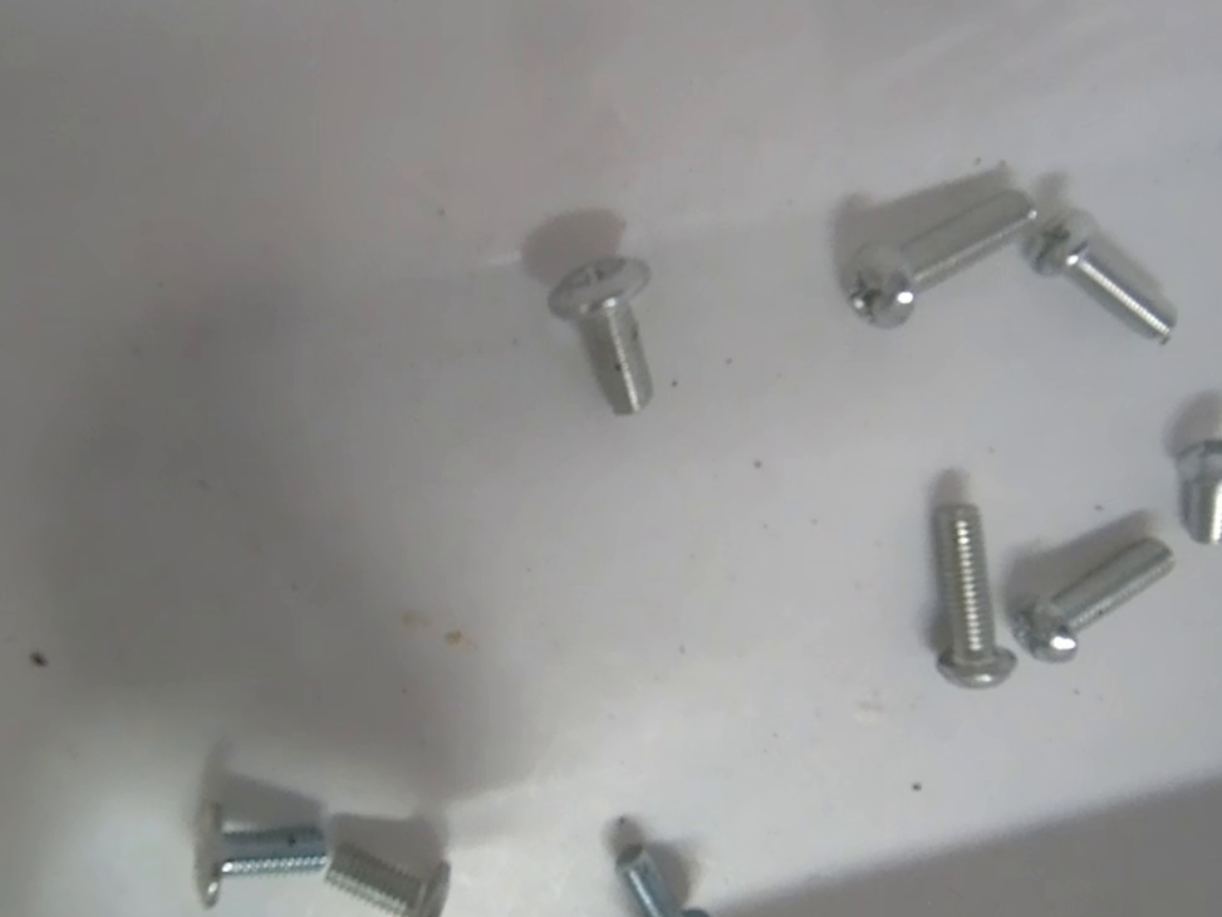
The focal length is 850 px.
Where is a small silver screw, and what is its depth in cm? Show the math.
Location: (1050, 623)
Opposite edges: (1024, 645), (1172, 561)
Apparent span = √((1172 - 1024)² + (645 - 561)²) = 170 px
True span ≈ 2.2 cm
Depth = focal length · true span / apparent span = 850 · 2.2 / 170 = 11.0 cm
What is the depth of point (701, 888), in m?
0.117
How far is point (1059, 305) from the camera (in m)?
0.101
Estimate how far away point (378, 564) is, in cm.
9.7
